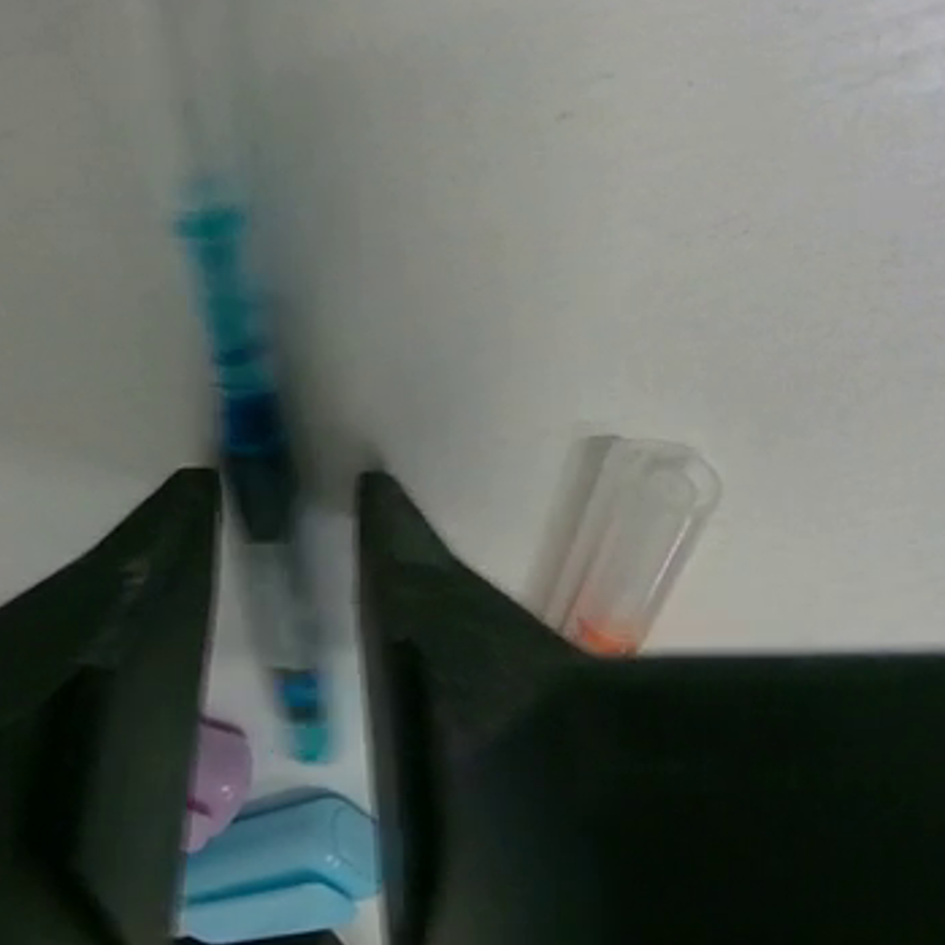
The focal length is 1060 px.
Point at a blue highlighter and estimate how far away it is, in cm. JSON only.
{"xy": [296, 867], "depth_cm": 19.9}
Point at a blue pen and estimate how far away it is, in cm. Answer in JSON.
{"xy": [258, 475], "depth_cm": 14.5}
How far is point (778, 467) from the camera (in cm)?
13.4
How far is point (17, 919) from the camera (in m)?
0.064
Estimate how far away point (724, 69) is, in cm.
10.3
